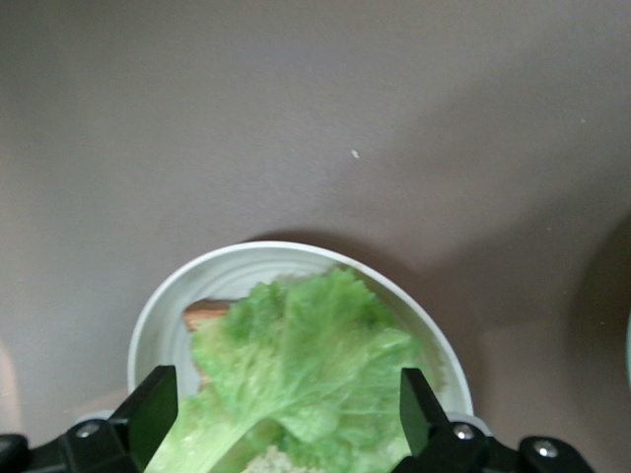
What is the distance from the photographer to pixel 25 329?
0.283 metres

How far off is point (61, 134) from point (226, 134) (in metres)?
0.116

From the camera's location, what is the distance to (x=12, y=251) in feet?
0.890

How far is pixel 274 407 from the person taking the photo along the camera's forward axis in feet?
0.612

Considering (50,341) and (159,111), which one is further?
(50,341)

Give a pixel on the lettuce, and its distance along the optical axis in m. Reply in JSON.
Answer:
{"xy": [297, 375], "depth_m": 0.184}

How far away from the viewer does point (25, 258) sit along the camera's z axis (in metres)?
0.270

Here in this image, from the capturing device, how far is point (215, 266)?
0.683ft

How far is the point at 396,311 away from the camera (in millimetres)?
192

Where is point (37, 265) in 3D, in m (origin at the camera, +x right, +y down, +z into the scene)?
(-0.199, 0.019, 0.268)

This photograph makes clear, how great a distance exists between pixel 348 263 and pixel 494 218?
77 millimetres

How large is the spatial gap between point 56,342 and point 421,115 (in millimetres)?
294

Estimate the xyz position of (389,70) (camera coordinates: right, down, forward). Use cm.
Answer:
(3.6, -8.4, 18.9)

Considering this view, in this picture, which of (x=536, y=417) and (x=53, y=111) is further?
(x=53, y=111)

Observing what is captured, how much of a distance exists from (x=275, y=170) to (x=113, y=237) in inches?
4.76

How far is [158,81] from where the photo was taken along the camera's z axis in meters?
0.219

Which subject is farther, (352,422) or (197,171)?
(197,171)

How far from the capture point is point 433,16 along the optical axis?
18.0 centimetres
